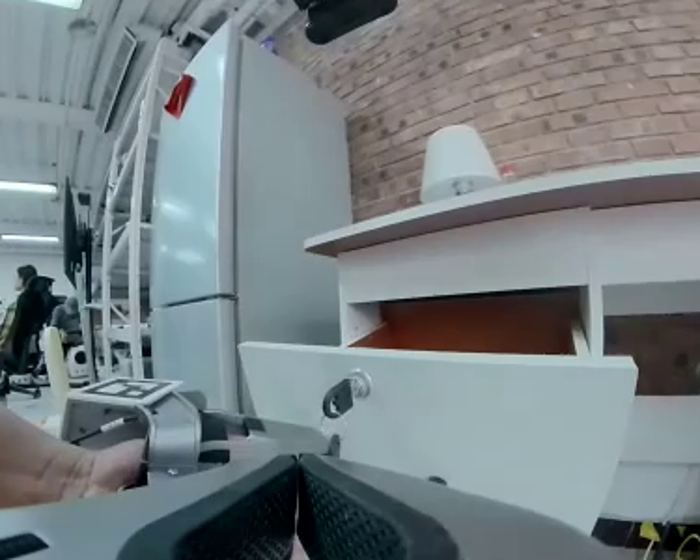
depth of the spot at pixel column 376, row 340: 0.440 m
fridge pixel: column 241, row 198
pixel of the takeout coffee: no takeout coffee in this image
